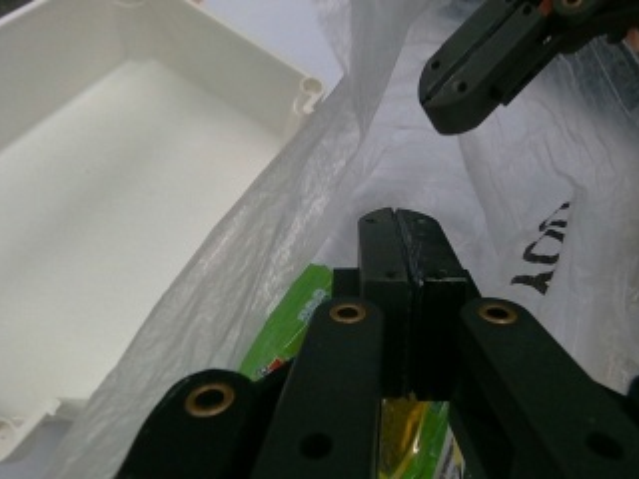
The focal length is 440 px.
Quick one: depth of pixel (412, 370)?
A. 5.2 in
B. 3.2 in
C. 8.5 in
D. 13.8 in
B.
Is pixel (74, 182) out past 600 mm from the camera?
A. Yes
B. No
B.
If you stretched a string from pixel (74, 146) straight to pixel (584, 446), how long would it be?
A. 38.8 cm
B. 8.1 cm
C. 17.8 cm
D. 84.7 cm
A.
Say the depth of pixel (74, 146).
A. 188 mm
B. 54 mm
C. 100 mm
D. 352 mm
D.
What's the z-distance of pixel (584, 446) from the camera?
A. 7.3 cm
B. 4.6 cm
B.
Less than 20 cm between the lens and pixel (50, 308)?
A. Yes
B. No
B.
